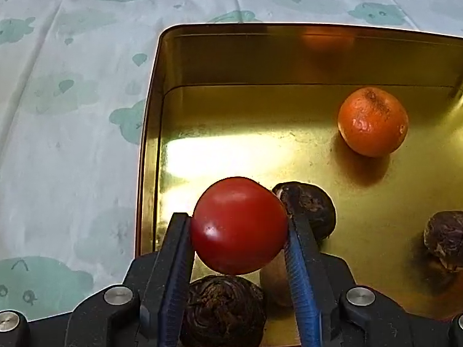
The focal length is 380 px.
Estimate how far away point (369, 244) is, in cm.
18.0
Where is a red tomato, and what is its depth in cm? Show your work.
Position in the image: (237, 218)
Endpoints: (202, 261), (271, 192)
Span in pixels = √((271 − 202)² + (261 − 192)²) = 98 px
Actual span ≈ 3.0 cm
Distance = focal length × actual span ÷ span in pixels = 380 × 3.0 ÷ 98 = 11.6 cm
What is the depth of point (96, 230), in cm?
17.7
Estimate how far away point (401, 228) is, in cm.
18.6
